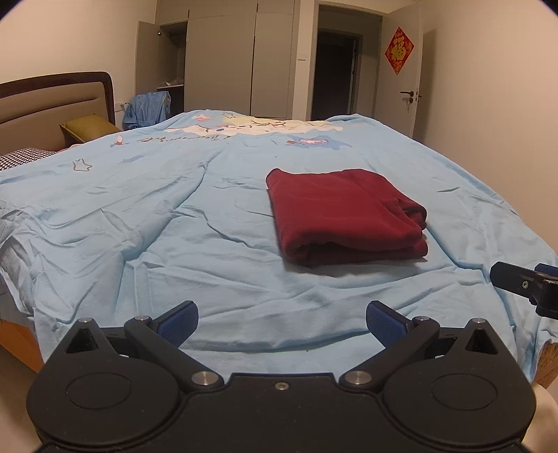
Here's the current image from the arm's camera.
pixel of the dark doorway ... (334,73)
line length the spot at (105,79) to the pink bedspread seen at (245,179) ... Not in view.
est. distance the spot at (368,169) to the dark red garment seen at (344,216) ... 0.446 m.
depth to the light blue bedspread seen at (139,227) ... 0.307 m.
